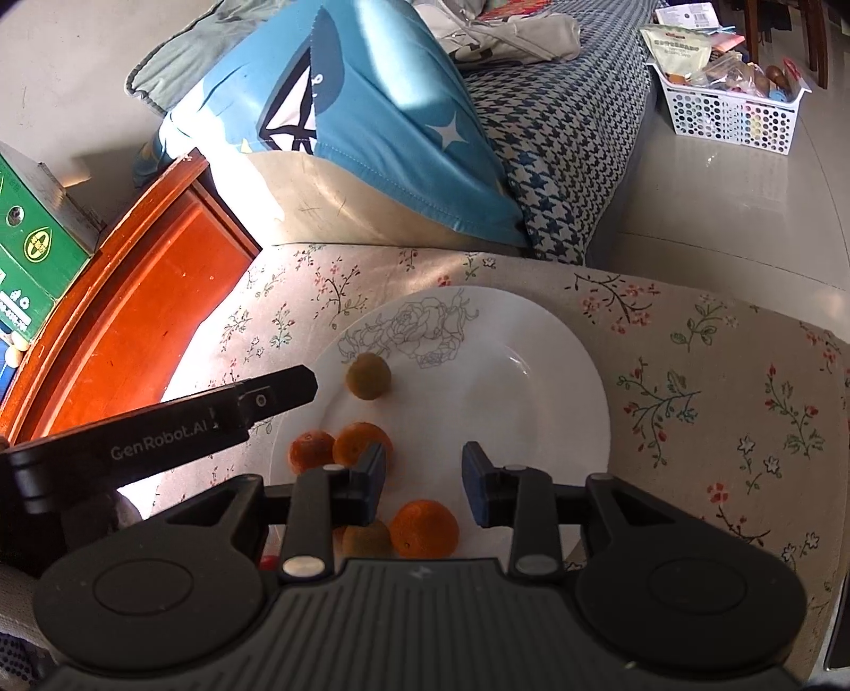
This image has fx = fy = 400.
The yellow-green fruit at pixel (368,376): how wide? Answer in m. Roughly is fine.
0.03 metres
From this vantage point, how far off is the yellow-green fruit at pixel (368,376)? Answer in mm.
234 millimetres
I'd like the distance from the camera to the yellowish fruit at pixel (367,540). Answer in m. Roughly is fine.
0.18 metres
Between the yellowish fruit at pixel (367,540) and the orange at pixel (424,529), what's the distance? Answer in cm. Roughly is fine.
3 centimetres
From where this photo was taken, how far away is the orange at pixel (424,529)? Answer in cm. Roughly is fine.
16 centimetres
